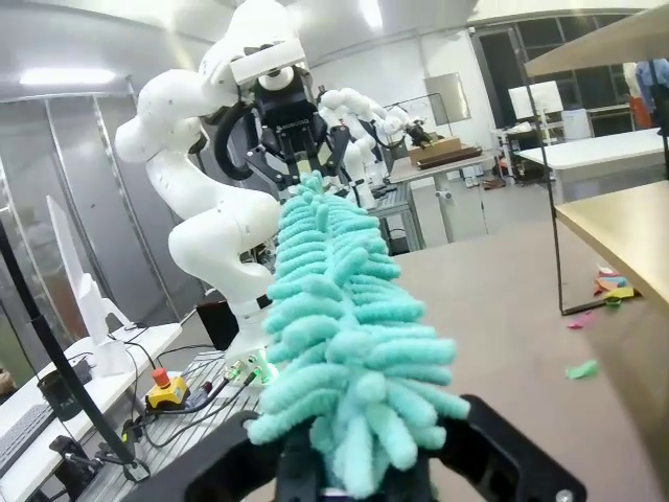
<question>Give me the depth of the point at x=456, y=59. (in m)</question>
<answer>4.983 m</answer>
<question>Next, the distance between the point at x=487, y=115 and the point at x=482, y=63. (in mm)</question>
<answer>853 mm</answer>
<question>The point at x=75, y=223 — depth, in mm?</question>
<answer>2891 mm</answer>
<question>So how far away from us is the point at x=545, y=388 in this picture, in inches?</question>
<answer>14.2 in</answer>
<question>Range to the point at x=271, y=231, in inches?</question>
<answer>30.9 in</answer>
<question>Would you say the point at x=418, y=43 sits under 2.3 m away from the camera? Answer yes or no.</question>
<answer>no</answer>
